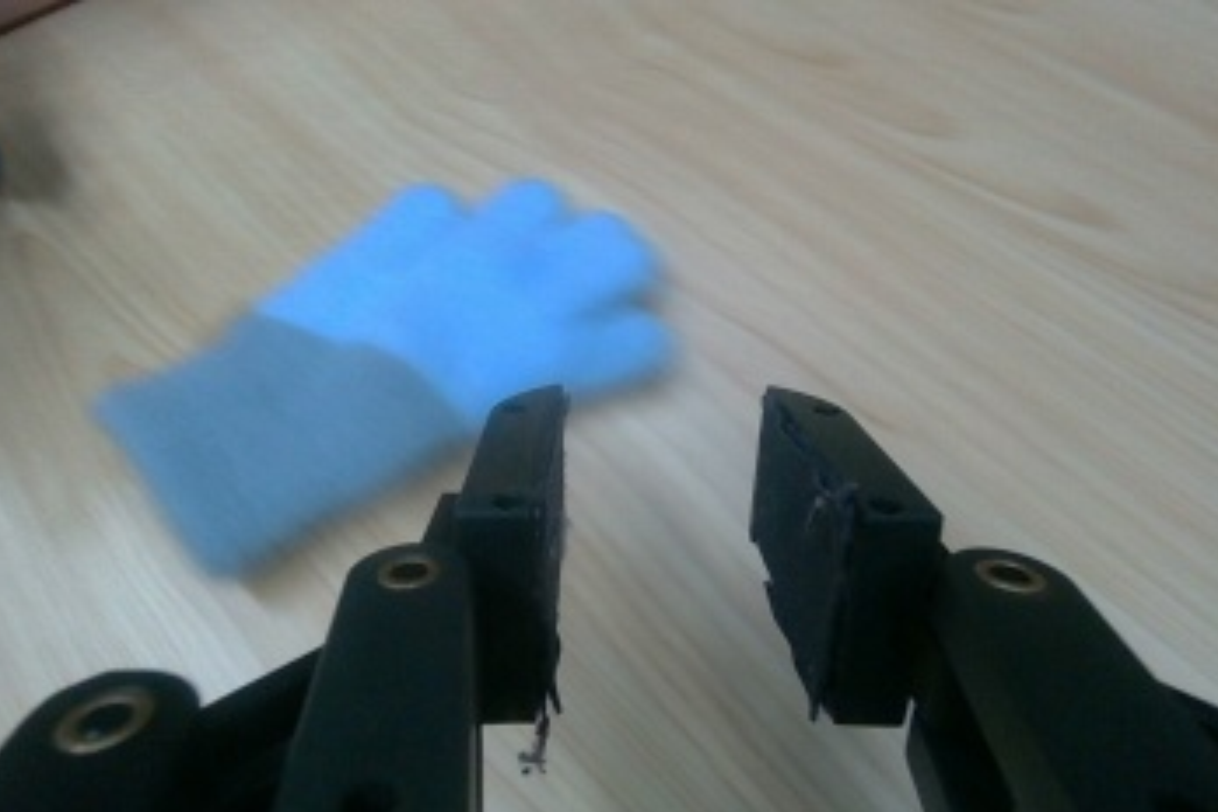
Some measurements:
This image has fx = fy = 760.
1. The grey-blue cuff: how wide? A rough figure will do. Write numbers in words.
six centimetres
2. Along the viewing direction, how far away is the grey-blue cuff? A rough figure will do. Write numbers in words.
seventeen centimetres
